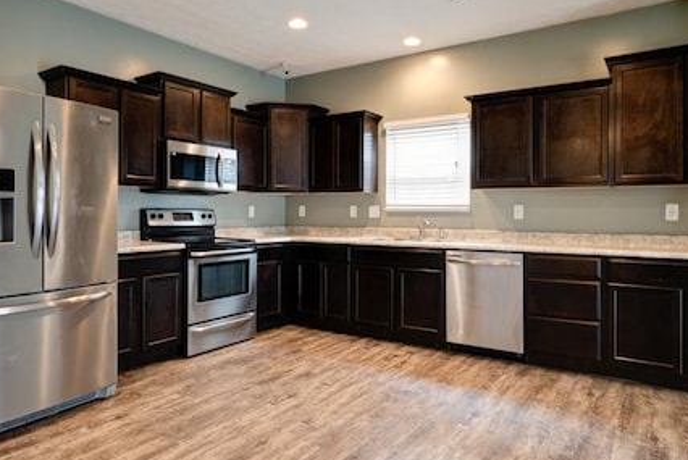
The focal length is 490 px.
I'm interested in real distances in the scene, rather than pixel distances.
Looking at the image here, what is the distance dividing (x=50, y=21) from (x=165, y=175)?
1.41m

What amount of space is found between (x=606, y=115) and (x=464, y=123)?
52.6 inches

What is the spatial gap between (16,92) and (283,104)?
2.91 metres

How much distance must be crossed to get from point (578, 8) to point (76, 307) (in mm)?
4200

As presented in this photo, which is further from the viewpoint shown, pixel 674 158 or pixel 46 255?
pixel 674 158

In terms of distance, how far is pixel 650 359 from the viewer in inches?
133

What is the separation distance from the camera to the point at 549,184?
4008 mm

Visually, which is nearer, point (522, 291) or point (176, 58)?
point (522, 291)

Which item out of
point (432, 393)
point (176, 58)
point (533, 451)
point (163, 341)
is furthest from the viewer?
point (176, 58)

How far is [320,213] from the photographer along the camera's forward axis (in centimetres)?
574

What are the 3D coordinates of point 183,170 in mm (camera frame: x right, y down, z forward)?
(-1395, -524, 4264)

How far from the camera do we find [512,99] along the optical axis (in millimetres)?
4131

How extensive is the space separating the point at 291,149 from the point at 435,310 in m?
2.34

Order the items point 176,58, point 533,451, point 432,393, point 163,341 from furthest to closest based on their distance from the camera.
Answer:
point 176,58, point 163,341, point 432,393, point 533,451

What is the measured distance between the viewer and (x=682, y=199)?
3.71m

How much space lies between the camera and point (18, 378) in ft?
8.74

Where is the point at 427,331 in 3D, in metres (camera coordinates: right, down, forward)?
(0.73, 0.88, 4.33)

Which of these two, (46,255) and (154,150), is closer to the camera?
(46,255)

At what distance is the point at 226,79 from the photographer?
17.1 ft

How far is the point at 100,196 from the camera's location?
3039mm

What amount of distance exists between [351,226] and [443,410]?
2783 mm

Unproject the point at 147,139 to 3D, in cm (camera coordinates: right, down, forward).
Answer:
(-162, -75, 405)

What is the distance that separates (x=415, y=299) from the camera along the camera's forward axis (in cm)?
438
